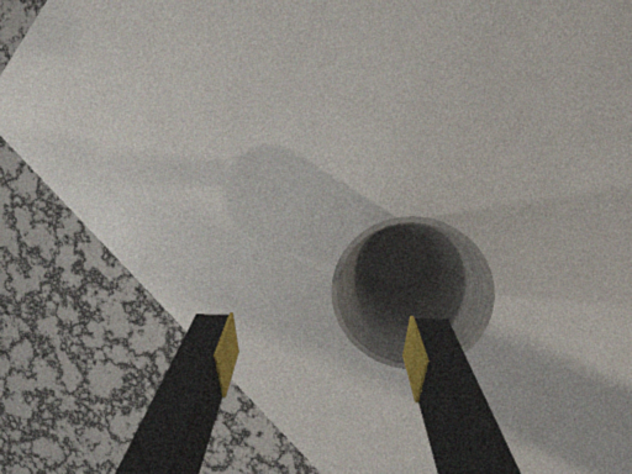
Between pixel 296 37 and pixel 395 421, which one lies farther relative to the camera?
pixel 395 421

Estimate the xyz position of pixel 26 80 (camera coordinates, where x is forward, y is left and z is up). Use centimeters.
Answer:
(30.7, 27.6, 14.9)

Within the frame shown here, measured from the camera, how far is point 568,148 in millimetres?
237

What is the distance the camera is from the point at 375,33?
0.250 meters

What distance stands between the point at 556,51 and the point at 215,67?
262 mm

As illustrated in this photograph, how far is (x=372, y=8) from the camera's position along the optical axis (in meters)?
0.249

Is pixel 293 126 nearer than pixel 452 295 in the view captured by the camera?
No

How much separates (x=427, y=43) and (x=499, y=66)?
55mm

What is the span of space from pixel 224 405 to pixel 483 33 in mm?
1440

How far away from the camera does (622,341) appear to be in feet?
0.810

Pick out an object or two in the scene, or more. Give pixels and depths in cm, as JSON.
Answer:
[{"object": "cup", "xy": [410, 285], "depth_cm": 25.6}]

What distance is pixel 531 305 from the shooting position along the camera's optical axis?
255 mm

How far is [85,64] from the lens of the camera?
295mm

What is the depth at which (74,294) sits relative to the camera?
53.64 inches

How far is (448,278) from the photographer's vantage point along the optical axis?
0.205 meters

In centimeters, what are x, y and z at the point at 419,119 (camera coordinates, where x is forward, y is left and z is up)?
(25.2, -8.1, 9.2)

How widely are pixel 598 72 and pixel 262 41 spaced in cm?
25.1

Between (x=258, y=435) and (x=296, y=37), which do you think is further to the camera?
(x=258, y=435)
